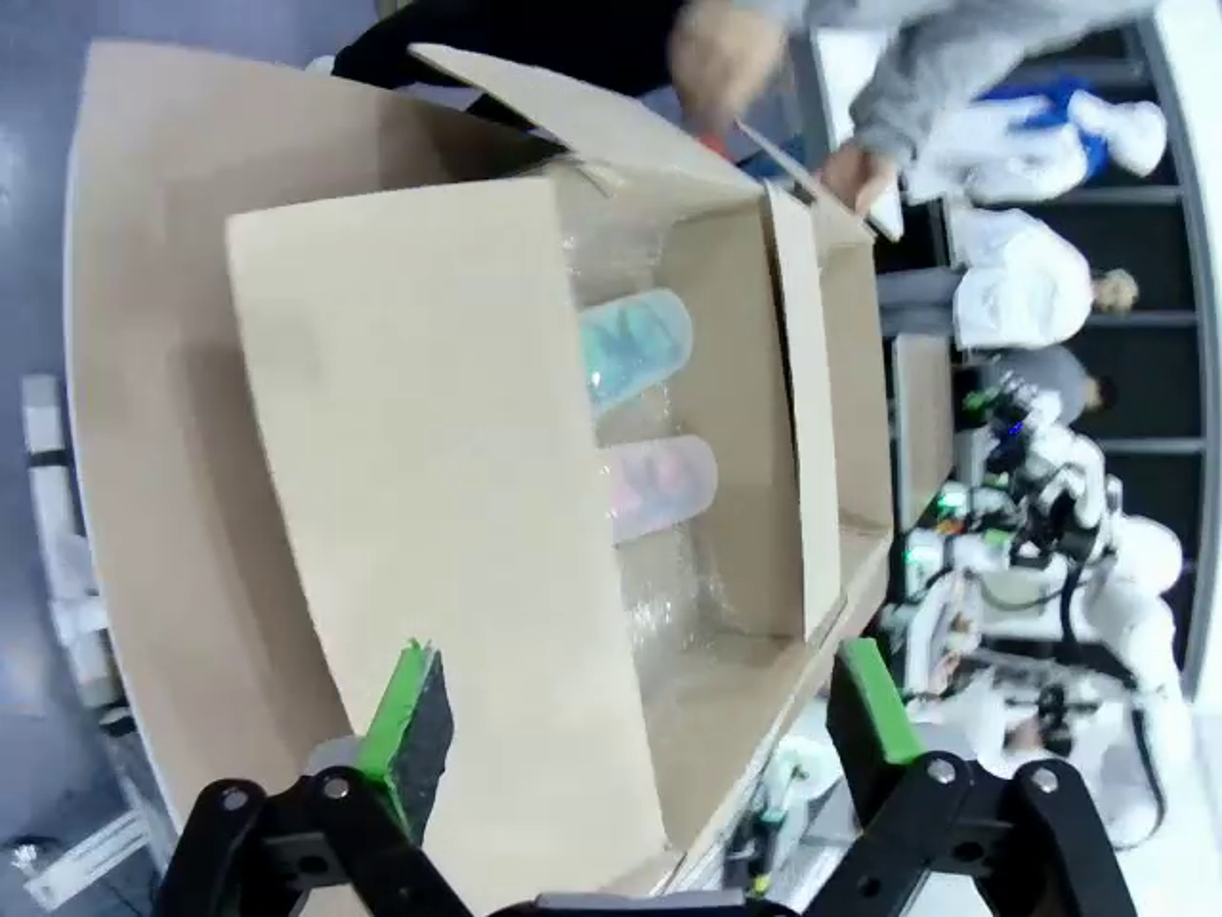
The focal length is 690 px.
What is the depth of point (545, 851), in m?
0.29
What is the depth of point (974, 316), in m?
2.85
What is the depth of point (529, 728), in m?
0.28
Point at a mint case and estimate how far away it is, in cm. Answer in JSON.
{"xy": [636, 344], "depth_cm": 43.4}
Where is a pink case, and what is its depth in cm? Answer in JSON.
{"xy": [659, 488], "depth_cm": 47.4}
